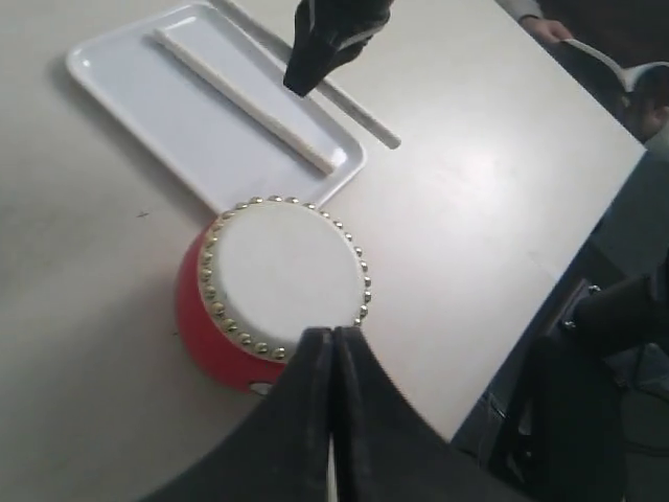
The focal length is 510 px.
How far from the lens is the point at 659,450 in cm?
53.4

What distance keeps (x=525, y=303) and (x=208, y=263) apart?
37.7cm

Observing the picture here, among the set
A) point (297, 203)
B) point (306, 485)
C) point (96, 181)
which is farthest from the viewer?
point (96, 181)

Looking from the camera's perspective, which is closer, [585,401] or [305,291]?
[305,291]

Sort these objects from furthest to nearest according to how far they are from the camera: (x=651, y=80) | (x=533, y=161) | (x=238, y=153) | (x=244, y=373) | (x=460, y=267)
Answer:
(x=651, y=80)
(x=533, y=161)
(x=460, y=267)
(x=238, y=153)
(x=244, y=373)

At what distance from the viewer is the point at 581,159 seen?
2.444 feet

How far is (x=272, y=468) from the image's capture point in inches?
2.57

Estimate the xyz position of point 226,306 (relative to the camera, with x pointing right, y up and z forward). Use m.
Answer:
(-0.065, -0.049, 0.316)

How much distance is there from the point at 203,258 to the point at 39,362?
0.141m

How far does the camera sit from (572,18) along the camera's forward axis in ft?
3.616

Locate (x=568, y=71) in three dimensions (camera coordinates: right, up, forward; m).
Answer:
(0.424, 0.281, 0.936)

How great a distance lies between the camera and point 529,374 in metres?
0.529

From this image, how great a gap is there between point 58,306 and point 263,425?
356 mm

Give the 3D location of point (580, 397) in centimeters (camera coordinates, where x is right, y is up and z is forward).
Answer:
(24.5, -16.8, 51.2)

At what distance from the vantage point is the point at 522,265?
590mm

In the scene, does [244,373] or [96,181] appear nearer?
[244,373]

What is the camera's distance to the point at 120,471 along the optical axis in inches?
13.57

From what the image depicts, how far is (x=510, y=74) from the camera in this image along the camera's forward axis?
777mm

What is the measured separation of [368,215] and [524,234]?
0.209 m

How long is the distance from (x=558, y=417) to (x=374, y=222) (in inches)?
10.09

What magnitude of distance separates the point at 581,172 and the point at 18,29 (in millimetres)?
693

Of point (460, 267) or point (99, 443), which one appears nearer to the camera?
point (99, 443)

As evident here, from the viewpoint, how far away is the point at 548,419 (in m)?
0.494
